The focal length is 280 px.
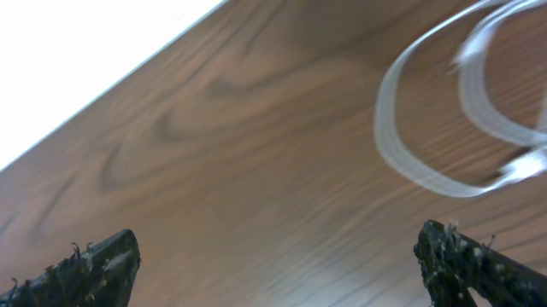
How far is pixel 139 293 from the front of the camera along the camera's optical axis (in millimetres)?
293

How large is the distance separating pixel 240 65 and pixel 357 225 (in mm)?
177

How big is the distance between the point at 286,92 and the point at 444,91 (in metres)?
0.124

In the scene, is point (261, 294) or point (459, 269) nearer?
point (459, 269)

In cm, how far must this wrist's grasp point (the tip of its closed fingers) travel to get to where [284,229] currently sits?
15.5

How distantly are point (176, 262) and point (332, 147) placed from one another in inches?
7.56

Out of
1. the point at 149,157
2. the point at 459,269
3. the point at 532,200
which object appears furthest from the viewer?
the point at 149,157

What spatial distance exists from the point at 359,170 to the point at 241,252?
0.131m

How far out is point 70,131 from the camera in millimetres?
328

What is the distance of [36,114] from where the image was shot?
0.301 meters

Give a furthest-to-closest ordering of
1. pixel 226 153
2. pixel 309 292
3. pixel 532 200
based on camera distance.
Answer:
1. pixel 226 153
2. pixel 309 292
3. pixel 532 200

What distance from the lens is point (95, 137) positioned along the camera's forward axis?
0.316 meters

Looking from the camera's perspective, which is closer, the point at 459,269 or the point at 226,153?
the point at 459,269

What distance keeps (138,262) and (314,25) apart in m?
0.224

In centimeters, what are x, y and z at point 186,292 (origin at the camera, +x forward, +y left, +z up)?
(27.5, 8.4, -14.1)

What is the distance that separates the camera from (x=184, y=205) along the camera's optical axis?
0.278m

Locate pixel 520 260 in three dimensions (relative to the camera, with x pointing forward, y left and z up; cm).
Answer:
(19.2, -17.4, -7.6)

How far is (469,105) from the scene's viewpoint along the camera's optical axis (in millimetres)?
203

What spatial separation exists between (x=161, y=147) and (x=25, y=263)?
0.253 m

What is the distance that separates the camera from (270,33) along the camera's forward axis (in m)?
0.253

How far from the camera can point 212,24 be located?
10.70 inches

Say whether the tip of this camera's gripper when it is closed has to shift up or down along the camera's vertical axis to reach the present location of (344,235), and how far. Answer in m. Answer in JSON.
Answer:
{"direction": "down", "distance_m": 0.035}

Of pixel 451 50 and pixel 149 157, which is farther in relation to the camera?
pixel 149 157

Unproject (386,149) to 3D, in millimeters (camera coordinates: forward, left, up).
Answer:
(221, -92, 2)

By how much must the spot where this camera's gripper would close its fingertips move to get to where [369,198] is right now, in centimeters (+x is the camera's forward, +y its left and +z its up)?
(12.9, -8.0, -0.2)

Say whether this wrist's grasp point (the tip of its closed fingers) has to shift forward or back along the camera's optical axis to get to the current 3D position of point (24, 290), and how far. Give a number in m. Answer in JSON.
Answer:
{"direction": "back", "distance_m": 0.037}

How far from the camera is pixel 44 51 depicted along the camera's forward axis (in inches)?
9.29
